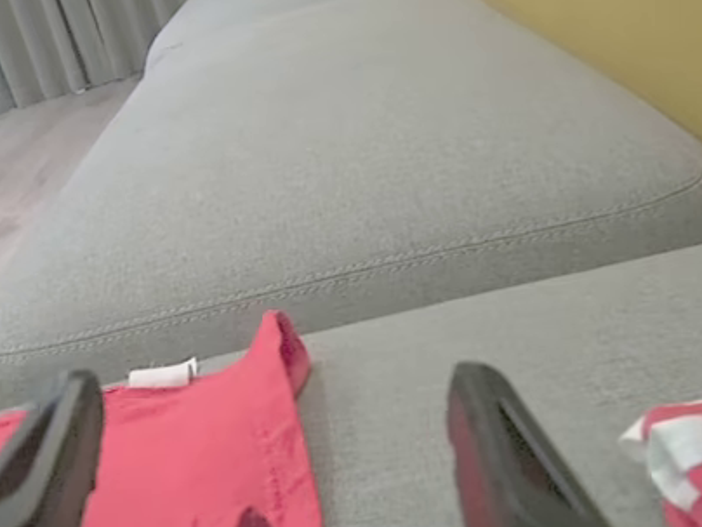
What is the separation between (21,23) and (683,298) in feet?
11.811

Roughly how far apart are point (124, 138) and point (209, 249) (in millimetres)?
383

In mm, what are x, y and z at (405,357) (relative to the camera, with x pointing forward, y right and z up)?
(349, 22, -38)

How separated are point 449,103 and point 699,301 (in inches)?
15.87

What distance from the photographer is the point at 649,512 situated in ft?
0.767

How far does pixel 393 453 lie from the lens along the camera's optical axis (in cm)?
28.2

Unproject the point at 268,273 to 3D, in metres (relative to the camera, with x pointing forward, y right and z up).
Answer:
(0.550, -0.054, -0.007)

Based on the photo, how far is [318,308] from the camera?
0.537 meters

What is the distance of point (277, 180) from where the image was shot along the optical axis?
63.8cm

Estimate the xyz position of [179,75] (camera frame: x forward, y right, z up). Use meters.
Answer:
(1.116, -0.224, 0.244)

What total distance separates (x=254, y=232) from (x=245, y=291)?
0.053 meters

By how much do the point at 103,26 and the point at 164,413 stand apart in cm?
347.4

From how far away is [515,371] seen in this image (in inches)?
12.48

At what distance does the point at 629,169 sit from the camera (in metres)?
0.568

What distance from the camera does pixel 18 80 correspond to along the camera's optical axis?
3551 mm

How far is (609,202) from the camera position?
547mm

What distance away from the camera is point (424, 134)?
0.652 m

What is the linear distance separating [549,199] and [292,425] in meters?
0.322

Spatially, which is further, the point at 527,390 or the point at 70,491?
the point at 527,390
